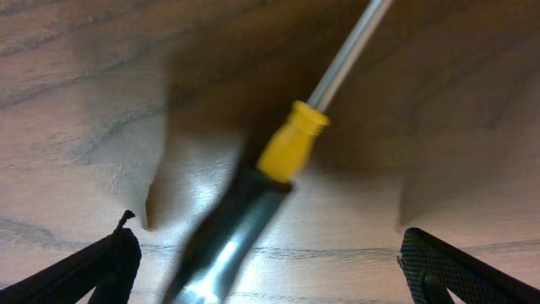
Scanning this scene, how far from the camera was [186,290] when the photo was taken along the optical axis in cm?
11.1

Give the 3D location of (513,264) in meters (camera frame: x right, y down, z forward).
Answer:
(0.098, 0.045, 0.108)

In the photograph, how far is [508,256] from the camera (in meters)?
0.11

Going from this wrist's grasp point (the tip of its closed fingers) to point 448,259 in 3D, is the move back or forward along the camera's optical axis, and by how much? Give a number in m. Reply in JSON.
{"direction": "back", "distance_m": 0.022}

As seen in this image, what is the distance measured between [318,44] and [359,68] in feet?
0.05

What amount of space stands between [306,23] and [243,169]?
5.1cm

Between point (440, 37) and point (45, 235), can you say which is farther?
point (45, 235)

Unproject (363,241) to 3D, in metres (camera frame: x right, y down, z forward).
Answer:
(0.037, 0.035, 0.105)

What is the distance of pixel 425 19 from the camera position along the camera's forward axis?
0.08 m

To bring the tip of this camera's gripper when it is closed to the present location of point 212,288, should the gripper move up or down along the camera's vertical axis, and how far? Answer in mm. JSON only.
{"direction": "down", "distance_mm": 21}

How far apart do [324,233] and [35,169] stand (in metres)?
0.11

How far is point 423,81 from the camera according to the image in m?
0.09

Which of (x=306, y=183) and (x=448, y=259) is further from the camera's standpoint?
(x=306, y=183)

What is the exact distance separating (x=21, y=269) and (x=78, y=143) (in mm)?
65

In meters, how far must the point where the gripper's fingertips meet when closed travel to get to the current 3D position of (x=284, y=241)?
0.01

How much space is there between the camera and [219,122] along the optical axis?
0.296 feet

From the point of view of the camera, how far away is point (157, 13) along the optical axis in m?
0.08

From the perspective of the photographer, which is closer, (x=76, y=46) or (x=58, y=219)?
(x=76, y=46)

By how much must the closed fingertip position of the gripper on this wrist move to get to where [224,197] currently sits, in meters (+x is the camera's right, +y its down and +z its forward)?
(-0.015, -0.018, 0.004)

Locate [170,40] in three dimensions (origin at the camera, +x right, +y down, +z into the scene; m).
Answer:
(-0.029, -0.033, 0.082)

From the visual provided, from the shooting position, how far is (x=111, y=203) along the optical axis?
101 mm

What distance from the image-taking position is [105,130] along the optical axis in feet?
0.30

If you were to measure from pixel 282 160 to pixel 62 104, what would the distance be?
74mm

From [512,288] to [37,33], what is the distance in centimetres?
14.2

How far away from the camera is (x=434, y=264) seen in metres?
0.08
